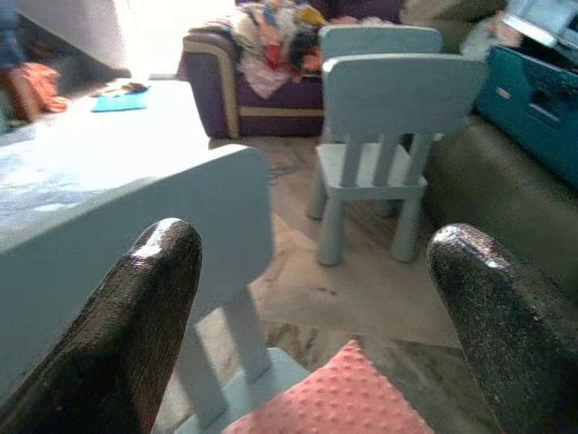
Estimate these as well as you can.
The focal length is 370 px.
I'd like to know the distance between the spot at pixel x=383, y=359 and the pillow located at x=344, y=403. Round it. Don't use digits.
fifty centimetres
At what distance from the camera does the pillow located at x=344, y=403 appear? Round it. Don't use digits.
forty-seven centimetres
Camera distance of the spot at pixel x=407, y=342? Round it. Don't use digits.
ninety-six centimetres
